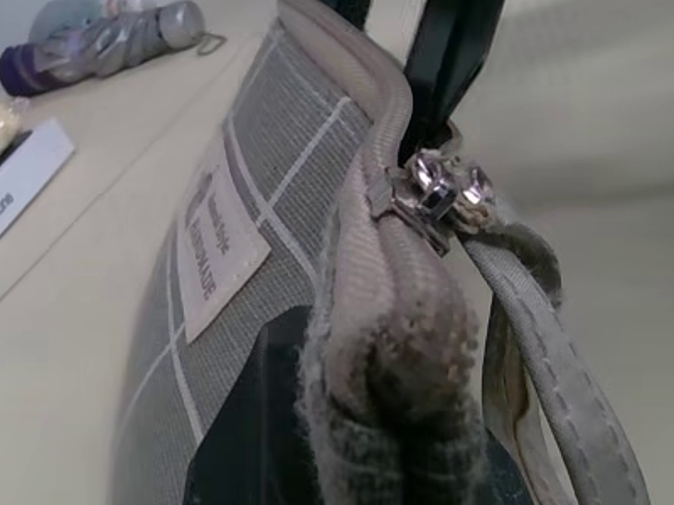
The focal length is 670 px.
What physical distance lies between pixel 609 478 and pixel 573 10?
11.44 inches

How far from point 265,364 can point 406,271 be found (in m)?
0.021

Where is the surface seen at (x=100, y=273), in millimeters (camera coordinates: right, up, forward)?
(-107, -9, 290)

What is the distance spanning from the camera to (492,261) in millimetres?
78

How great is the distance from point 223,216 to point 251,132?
1.9 cm

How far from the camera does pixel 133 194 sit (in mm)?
347

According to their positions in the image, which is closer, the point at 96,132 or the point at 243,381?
the point at 243,381

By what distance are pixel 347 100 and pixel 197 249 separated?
0.055 meters

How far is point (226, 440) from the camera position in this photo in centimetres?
6.7

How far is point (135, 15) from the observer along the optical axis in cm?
55.6

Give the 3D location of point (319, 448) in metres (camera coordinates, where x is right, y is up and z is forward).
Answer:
(-0.002, -0.018, 0.059)

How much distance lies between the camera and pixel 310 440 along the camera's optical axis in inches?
2.42

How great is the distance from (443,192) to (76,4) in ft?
2.180

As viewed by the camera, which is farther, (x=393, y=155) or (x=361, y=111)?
(x=361, y=111)

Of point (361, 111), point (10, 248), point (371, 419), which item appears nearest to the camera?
point (371, 419)

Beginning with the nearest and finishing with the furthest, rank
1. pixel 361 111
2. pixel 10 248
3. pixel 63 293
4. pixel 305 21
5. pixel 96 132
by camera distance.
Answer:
1. pixel 361 111
2. pixel 305 21
3. pixel 63 293
4. pixel 10 248
5. pixel 96 132

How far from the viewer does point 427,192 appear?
77 millimetres

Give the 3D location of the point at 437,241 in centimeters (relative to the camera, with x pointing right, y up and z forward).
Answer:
(1.1, 0.1, 7.5)

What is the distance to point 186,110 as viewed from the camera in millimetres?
426

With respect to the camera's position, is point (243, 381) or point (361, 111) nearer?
point (243, 381)

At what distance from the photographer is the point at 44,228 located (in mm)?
360

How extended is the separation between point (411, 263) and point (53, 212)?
13.93 inches

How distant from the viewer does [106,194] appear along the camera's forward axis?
1.188 feet
